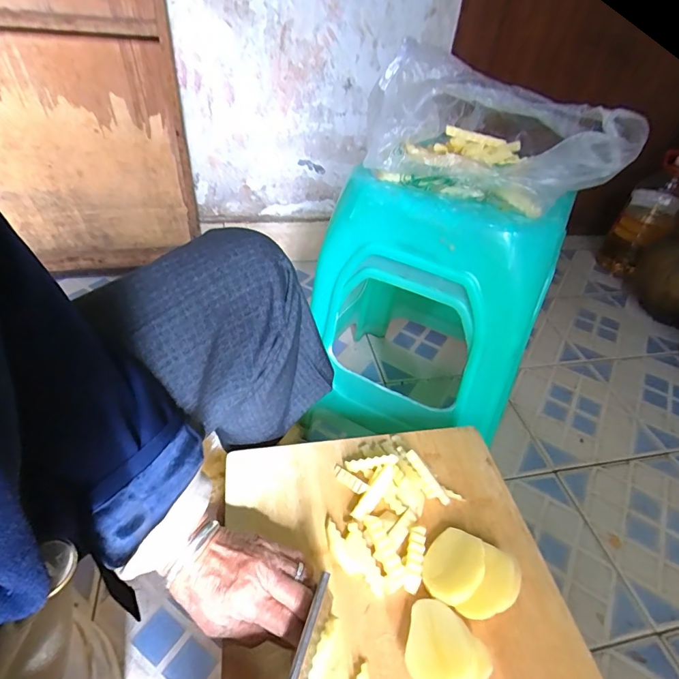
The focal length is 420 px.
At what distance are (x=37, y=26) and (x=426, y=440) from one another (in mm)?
951

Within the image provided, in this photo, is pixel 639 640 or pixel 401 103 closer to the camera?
pixel 401 103

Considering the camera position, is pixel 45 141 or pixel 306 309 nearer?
pixel 306 309

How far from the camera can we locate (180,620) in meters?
0.542

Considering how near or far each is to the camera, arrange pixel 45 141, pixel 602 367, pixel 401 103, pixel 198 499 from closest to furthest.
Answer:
1. pixel 198 499
2. pixel 401 103
3. pixel 45 141
4. pixel 602 367

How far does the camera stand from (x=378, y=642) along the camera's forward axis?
13.38 inches

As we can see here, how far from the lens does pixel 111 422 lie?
10.60 inches

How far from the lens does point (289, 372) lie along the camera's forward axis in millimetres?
461

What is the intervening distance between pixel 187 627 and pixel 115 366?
17.00 inches

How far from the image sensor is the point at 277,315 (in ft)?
1.249

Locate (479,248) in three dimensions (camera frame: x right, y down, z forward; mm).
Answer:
(150, -97, 444)

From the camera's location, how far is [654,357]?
3.278ft

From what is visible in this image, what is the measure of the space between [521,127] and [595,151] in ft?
0.474

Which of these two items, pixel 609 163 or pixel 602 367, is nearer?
pixel 609 163

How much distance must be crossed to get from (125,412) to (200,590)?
0.459 feet

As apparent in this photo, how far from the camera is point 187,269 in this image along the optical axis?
14.34 inches

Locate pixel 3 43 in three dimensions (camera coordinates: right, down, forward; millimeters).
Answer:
(-600, -527, 741)

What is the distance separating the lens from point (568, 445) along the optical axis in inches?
30.98

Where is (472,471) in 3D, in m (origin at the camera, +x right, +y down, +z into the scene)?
(0.147, 0.146, 0.459)

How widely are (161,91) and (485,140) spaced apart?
683 millimetres

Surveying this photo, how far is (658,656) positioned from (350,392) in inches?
21.18

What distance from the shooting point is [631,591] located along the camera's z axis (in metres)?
0.610

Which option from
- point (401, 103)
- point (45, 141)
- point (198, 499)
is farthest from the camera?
point (45, 141)
